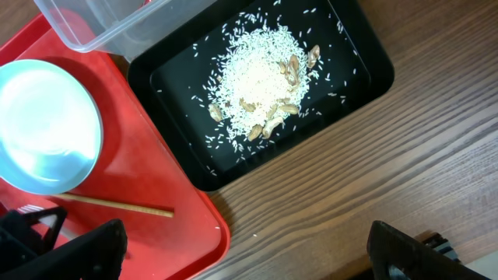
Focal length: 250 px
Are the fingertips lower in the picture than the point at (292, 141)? Yes.
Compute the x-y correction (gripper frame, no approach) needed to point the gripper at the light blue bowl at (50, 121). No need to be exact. Left 28 cm, down 5 cm.
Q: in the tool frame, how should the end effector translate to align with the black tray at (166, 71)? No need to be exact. Left 11 cm, up 1 cm.
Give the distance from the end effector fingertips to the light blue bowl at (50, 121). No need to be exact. 38 cm.
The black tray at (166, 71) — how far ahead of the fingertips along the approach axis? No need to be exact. 27 cm.
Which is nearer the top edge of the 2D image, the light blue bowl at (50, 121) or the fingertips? The light blue bowl at (50, 121).
